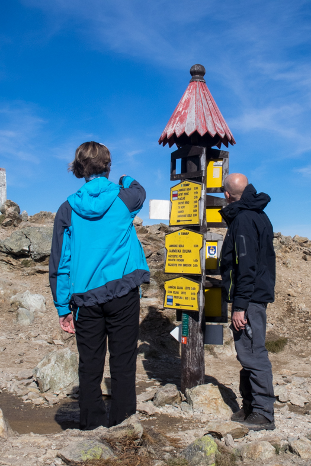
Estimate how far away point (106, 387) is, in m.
4.609
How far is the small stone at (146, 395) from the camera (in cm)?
419.5
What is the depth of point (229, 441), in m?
2.840
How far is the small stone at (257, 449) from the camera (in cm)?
267.2
